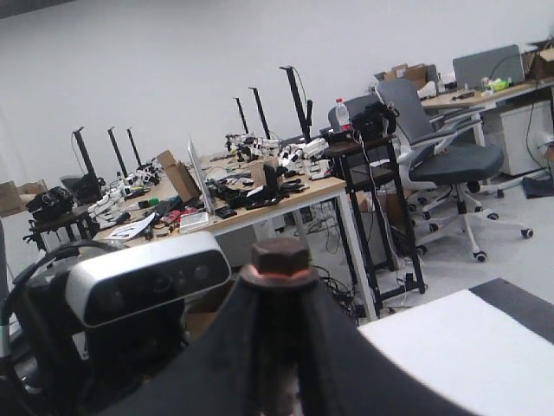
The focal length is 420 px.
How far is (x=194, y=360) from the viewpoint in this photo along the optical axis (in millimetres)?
75

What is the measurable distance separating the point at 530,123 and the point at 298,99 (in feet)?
6.991

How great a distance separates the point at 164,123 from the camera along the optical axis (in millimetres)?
3899

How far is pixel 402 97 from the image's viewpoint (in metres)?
2.533

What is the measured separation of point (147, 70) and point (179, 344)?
3921 mm

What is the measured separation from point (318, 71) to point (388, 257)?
2086mm

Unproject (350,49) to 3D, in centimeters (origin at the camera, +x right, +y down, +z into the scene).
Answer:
(67.7, -128.5, 396.0)

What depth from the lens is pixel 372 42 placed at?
3.967 meters

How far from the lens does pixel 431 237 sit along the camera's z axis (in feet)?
9.088

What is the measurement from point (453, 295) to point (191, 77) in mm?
3476

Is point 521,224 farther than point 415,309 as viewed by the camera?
Yes

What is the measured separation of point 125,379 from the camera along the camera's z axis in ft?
0.670

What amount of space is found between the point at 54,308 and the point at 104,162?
394.6 centimetres

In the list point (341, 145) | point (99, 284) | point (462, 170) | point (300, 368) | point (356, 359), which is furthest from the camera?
point (462, 170)

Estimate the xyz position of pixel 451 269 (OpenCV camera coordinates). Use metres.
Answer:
(0.963, 0.453, 2.360)

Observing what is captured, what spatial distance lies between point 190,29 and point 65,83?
1.191 m

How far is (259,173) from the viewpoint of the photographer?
204.4cm

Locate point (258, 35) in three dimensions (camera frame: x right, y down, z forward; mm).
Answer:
(-172, -1384, 3853)

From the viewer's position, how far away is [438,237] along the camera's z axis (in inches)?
109.70

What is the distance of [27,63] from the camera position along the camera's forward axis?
367.8 centimetres

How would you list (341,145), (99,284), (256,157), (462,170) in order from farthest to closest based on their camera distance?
(256,157) → (462,170) → (341,145) → (99,284)

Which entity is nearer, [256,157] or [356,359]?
[356,359]

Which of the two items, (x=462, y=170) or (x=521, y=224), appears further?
(x=521, y=224)
